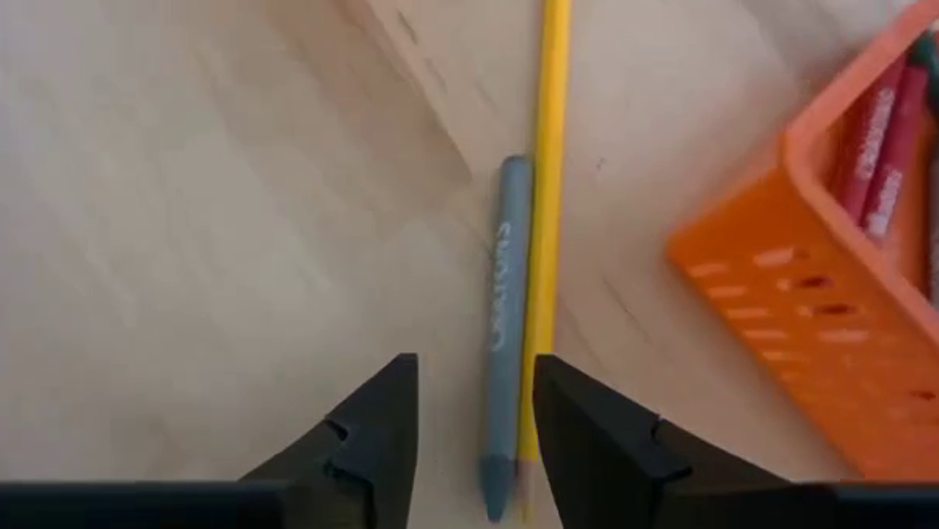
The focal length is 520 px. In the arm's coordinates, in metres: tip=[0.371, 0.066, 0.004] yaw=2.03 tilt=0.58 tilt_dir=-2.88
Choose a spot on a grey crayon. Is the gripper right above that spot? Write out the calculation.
Grey crayon: at (497, 463)
Going straight down, the gripper lands at: (468, 378)
Error right in the picture ≈ 0.006 m
Error up in the picture ≈ -0.019 m
Picture right, in the arm's axes = (cos(yaw), sin(yaw)) = (cos(2.03), sin(2.03)) = (-0.443, 0.896)
Picture up, in the arm's axes = (-sin(yaw), cos(yaw)) = (-0.896, -0.443)
Move = error right · picture right + error up · picture up = 0.006 · (-0.443, 0.896) + (-0.019) · (-0.896, -0.443) = (0.014, 0.014) m
New position = tip + move = (0.371, 0.066) + (0.014, 0.014) = (0.385, 0.080) m
Distance to move = √(0.014² + 0.014²) = 0.01980 m
Lined up (within 0.02 m)? 0.01980 < 0.02, so yes
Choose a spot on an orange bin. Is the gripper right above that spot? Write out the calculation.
Orange bin: at (834, 320)
Going straight down, the gripper lands at: (468, 378)
Error right in the picture ≈ 0.067 m
Error up in the picture ≈ 0.011 m
Picture right, in the arm's axes = (cos(yaw), sin(yaw)) = (cos(2.03), sin(2.03)) = (-0.443, 0.896)
Picture up, in the arm's axes = (-sin(yaw), cos(yaw)) = (-0.896, -0.443)
Move = error right · picture right + error up · picture up = 0.067 · (-0.443, 0.896) + 0.011 · (-0.896, -0.443) = (-0.040, 0.055) m
New position = tip + move = (0.371, 0.066) + (-0.040, 0.055) = (0.331, 0.121) m
Distance to move = √((-0.040)² + 0.055²) = 0.068 m
Lined up (within 0.02 m)? 0.068 ≥ 0.02, so no
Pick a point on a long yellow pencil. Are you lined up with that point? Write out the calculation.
Long yellow pencil: at (543, 262)
Going straight down, the gripper lands at: (468, 378)
Error right in the picture ≈ 0.019 m
Error up in the picture ≈ 0.029 m
Picture right, in the arm's axes = (cos(yaw), sin(yaw)) = (cos(2.03), sin(2.03)) = (-0.443, 0.896)
Picture up, in the arm's axes = (-sin(yaw), cos(yaw)) = (-0.896, -0.443)
Move = error right · picture right + error up · picture up = 0.019 · (-0.443, 0.896) + 0.029 · (-0.896, -0.443) = (-0.034, 0.004) m
New position = tip + move = (0.371, 0.066) + (-0.034, 0.004) = (0.337, 0.070) m
Distance to move = √((-0.034)² + 0.004²) = 0.034 m
Lined up (within 0.02 m)? 0.034 ≥ 0.02, so no
